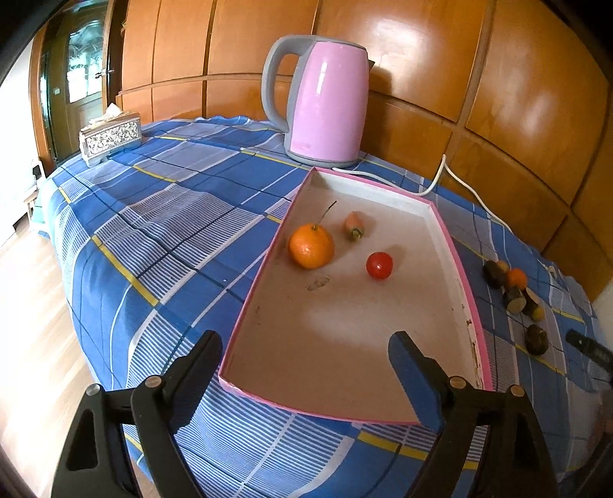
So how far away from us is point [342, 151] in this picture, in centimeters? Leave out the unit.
36.4
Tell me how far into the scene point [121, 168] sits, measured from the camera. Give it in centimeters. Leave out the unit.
33.4
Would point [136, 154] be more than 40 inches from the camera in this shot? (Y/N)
N
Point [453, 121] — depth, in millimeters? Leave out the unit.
357
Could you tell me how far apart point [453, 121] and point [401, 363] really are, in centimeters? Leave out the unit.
52.0
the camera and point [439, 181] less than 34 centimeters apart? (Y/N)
N
